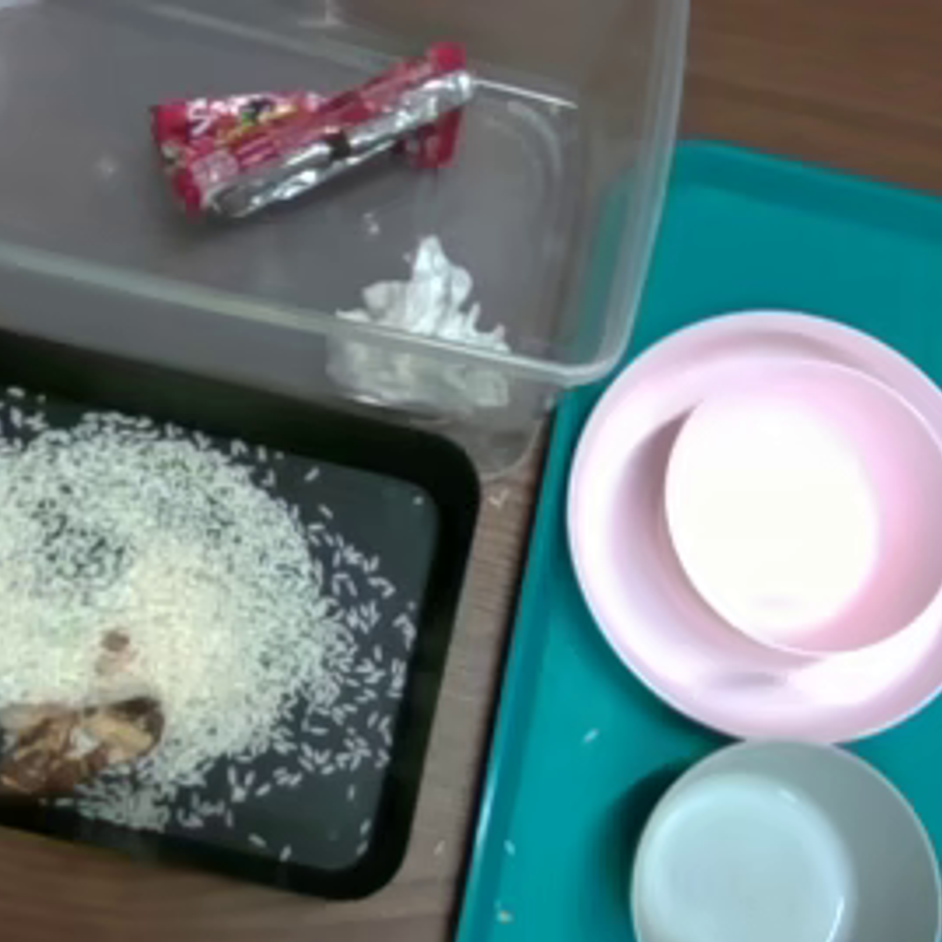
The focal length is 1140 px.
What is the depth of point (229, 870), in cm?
45.8
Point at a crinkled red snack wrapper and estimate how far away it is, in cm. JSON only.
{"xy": [264, 162], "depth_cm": 45.4}
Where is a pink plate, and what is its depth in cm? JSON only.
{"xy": [761, 695], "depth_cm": 47.2}
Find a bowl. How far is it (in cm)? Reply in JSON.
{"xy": [786, 863], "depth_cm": 46.7}
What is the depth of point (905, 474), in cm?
46.2
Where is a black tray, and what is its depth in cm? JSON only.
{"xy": [372, 474], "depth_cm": 48.3}
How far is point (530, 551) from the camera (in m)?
0.475
